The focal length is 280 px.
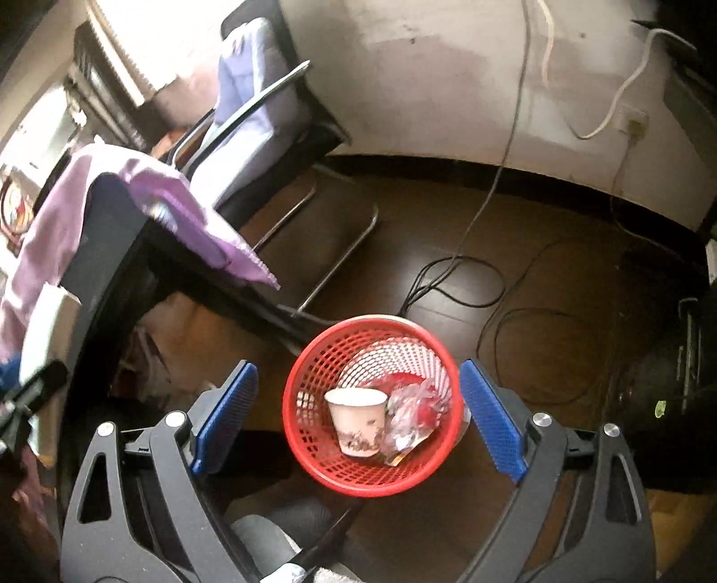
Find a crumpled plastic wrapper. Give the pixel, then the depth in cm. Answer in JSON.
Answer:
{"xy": [412, 416], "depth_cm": 32.6}

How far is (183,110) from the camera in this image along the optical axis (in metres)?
1.16

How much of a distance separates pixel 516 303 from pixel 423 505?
0.58 meters

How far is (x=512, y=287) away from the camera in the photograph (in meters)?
0.69

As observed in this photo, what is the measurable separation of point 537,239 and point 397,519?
0.89 m

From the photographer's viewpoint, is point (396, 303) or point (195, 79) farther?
point (195, 79)

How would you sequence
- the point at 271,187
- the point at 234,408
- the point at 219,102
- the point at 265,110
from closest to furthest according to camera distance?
the point at 234,408 → the point at 265,110 → the point at 271,187 → the point at 219,102

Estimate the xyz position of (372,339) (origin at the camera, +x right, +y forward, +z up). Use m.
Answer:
(0.017, 0.352, -0.068)

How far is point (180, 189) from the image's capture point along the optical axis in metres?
0.23

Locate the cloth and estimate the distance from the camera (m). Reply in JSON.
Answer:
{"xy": [189, 202], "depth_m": 0.246}

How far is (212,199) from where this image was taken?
0.54 metres

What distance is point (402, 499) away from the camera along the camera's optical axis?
531 millimetres

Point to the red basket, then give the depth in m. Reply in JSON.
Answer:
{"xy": [314, 403], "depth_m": 0.341}

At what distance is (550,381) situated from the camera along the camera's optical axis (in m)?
0.53

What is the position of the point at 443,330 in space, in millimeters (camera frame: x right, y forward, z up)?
(226, 711, -118)

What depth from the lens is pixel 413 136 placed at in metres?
0.83

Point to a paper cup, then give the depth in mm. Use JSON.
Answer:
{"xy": [356, 422], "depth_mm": 297}

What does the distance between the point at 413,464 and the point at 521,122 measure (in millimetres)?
827

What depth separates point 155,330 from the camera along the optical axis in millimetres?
1231

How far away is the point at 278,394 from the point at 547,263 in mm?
917

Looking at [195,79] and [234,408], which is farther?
[195,79]

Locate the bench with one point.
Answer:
(111, 250)
